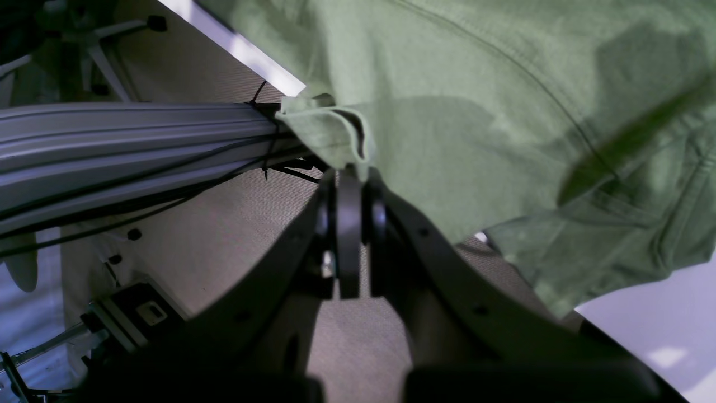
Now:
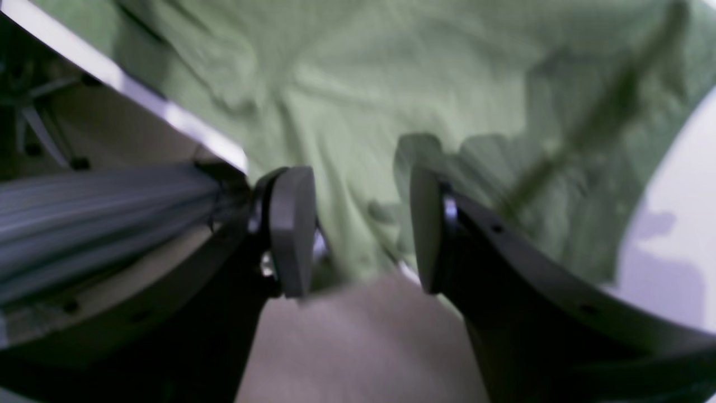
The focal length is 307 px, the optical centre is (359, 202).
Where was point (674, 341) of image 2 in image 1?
on the gripper
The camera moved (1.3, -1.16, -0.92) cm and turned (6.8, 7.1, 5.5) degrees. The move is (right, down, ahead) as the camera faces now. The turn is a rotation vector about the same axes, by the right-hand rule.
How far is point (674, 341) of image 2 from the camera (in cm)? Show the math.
Match in image 1: it moves with the camera, so can't triangulate
Depth ~ 4.7 cm
